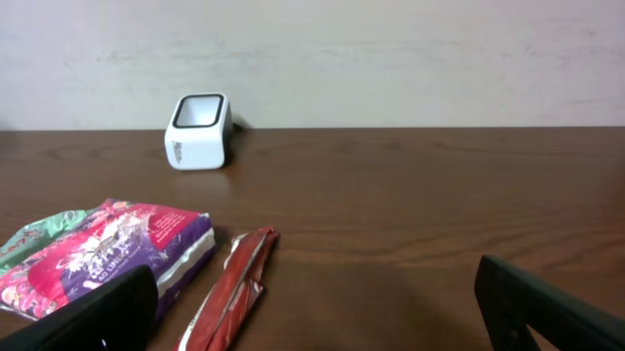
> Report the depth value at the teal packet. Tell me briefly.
307 mm from the camera.
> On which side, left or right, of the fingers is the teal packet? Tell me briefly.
Looks like left.
